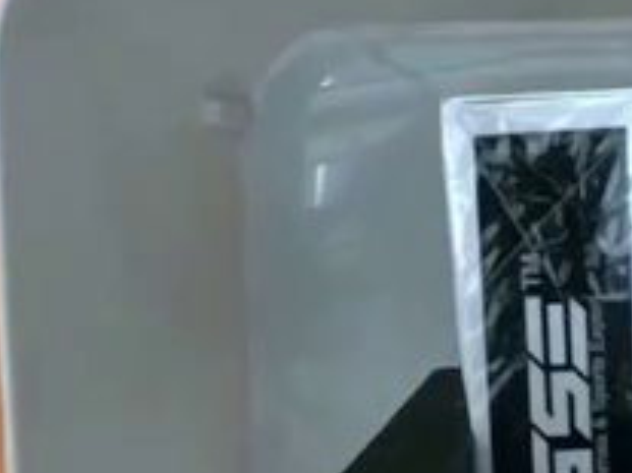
> Work out whether the black card pack at (x=554, y=352) or the grey bin at (x=99, y=28) is the more distant one. Answer in a sentence.
The grey bin is further away.
> Camera distance of the surface at (x=441, y=321)? Tell me briefly.
About 19.2 cm from the camera.
> Can you tell how far the surface at (x=566, y=4) is from the camera? Tell me briefly.
Looks like 17.2 cm.
> Which is closest to the camera between the surface at (x=364, y=276) and the surface at (x=560, y=114)? Answer in a sentence.
The surface at (x=560, y=114) is in front.
> Estimate the camera's range to the surface at (x=358, y=434). Answer in a sentence.
It's about 19.9 cm away.
> Which is nearer in depth, the surface at (x=193, y=13) or the surface at (x=526, y=340)? Answer in a sentence.
The surface at (x=526, y=340) is nearer the lens.
> Measure how far the black card pack at (x=554, y=352) and the grey bin at (x=99, y=28) are from each other. Tell me briefly.
8.5 cm or so.
> Q: distance between the surface at (x=364, y=276) and the surface at (x=358, y=434)? Tell me briefly.
Best guess: 3.2 cm.
